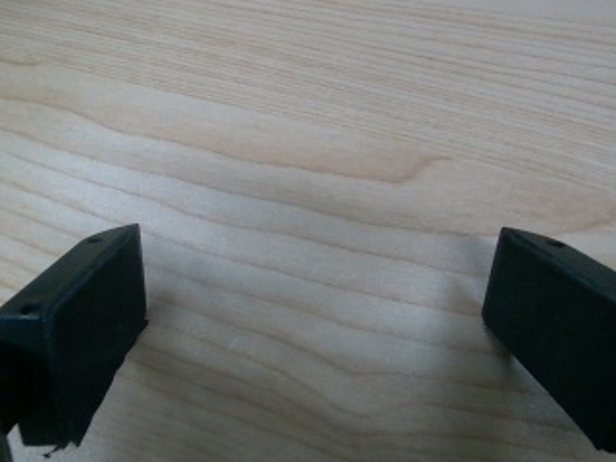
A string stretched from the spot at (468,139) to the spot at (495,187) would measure 0.7 inches.
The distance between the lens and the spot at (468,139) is 5.1 inches.
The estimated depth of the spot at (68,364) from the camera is 2.3 inches.
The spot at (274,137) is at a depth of 4.9 inches.
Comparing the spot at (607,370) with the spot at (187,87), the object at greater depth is the spot at (187,87).
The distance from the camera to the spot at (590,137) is 5.2 inches.
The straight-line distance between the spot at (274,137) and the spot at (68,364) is 3.3 inches.
